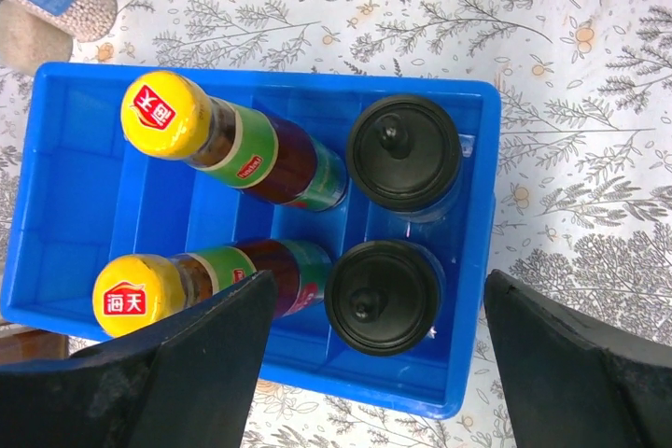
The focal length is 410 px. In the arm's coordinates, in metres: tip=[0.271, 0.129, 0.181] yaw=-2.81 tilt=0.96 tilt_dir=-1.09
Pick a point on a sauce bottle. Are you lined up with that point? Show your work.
Sauce bottle: at (240, 145)
Where the gripper would land if it went straight down: (404, 271)
Offset right in the image: about -0.067 m
Offset up in the image: about 0.058 m
Image right, in the arm's axes = (cos(yaw), sin(yaw)) = (cos(-2.81), sin(-2.81)) = (-0.946, -0.326)
Image up, in the arm's axes = (-sin(yaw), cos(yaw)) = (0.326, -0.946)
Move = offset right * image right + offset up * image up = -0.067 * (-0.946, -0.326) + 0.058 * (0.326, -0.946) = (0.082, -0.033) m
Goal = tip + move = (0.271, 0.129) + (0.082, -0.033) = (0.353, 0.096) m
Distance to move = sqrt(0.082^2 + (-0.033)^2) = 0.088 m
Lined up (within 0.02 m)? 0.088 >= 0.02, so no
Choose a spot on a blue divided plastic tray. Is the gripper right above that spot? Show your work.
Blue divided plastic tray: at (110, 203)
Where the gripper would land if it went straight down: (404, 271)
Offset right in the image: about -0.292 m
Offset up in the image: about 0.059 m
Image right, in the arm's axes = (cos(yaw), sin(yaw)) = (cos(-2.81), sin(-2.81)) = (-0.946, -0.326)
Image up, in the arm's axes = (-sin(yaw), cos(yaw)) = (0.326, -0.946)
Move = offset right * image right + offset up * image up = -0.292 * (-0.946, -0.326) + 0.059 * (0.326, -0.946) = (0.295, 0.039) m
Goal = tip + move = (0.271, 0.129) + (0.295, 0.039) = (0.566, 0.168) m
Distance to move = sqrt(0.295^2 + 0.039^2) = 0.298 m
Lined up (within 0.02 m)? 0.298 >= 0.02, so no
